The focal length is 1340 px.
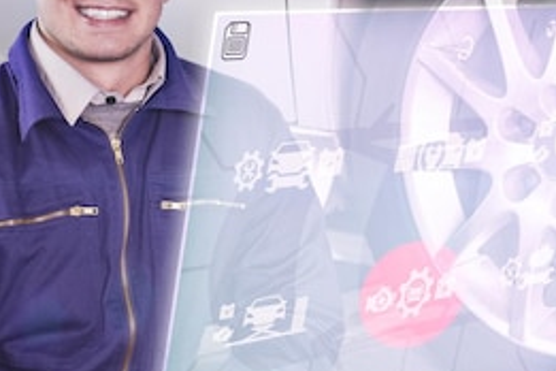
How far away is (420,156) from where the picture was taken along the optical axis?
64.1 inches

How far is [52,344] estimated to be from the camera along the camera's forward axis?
1.36 meters

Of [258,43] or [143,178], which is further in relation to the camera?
[258,43]

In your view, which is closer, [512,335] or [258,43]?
[512,335]

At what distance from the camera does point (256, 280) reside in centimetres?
148

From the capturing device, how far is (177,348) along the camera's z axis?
1461 mm

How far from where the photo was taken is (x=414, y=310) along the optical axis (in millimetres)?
1648

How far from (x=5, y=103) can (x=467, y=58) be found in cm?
56

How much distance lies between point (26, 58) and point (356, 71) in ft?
1.65

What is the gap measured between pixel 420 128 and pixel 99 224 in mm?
461

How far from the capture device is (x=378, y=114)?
65.8 inches

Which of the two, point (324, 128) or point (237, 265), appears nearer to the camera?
point (237, 265)

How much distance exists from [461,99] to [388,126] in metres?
0.11

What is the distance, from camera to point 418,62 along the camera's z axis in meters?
1.62

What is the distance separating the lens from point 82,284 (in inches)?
52.9

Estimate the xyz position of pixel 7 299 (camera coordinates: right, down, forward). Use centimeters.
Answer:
(-27, 11, 134)

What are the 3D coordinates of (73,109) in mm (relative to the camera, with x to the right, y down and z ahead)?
(-207, -77, 1358)

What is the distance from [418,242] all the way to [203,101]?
34 cm

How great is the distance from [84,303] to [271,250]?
233 millimetres

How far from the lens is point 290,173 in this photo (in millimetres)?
1549

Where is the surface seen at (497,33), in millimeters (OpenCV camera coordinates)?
(251, -174, 1521)
